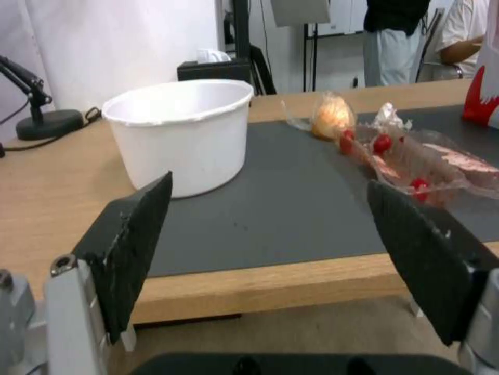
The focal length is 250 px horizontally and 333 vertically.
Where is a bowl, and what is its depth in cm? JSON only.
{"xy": [179, 133], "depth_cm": 31.1}
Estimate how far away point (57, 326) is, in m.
0.061
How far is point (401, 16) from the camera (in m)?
1.354
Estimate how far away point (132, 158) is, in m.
0.344
